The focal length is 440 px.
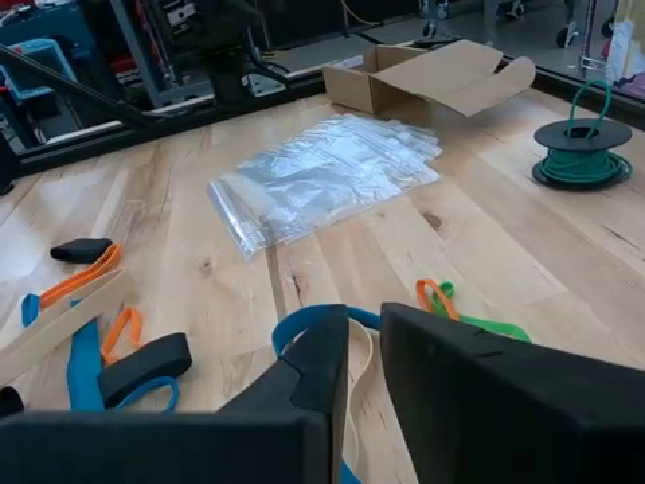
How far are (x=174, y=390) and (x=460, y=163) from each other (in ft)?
1.033

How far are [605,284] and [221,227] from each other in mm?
305

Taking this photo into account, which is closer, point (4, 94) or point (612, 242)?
point (612, 242)

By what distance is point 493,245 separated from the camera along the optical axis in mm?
306

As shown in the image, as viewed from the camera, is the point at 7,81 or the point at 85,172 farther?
the point at 7,81

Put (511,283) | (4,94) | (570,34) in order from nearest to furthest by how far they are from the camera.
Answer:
(511,283) < (4,94) < (570,34)

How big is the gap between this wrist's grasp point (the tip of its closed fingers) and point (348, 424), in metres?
0.127

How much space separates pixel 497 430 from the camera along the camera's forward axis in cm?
5.2

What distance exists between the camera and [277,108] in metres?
0.672

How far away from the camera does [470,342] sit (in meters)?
0.070

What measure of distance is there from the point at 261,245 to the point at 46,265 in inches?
8.81

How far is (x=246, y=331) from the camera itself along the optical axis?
28.9 cm

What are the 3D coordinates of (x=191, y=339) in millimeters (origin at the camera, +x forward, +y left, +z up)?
(293, 89, -66)

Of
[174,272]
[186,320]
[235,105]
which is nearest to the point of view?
[186,320]

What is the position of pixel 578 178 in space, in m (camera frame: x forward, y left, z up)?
(0.336, -0.199, 0.050)

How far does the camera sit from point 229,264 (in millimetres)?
356

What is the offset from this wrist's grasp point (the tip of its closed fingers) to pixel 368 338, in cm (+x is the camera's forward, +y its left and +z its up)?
(13.8, -1.6, -3.5)

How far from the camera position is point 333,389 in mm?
63

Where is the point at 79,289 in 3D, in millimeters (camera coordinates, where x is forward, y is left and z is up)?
(353, 198, -39)

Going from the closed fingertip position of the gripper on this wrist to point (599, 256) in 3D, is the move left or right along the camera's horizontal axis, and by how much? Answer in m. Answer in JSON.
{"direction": "right", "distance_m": 0.167}

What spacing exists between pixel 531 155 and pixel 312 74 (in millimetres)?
421

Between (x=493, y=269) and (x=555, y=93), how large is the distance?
0.325 meters

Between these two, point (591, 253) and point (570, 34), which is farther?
point (570, 34)

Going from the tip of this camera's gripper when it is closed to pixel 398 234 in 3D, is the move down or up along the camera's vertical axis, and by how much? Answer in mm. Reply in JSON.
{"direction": "up", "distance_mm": 25}

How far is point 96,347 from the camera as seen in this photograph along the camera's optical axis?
0.295 meters

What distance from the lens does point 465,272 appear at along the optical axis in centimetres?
29.0
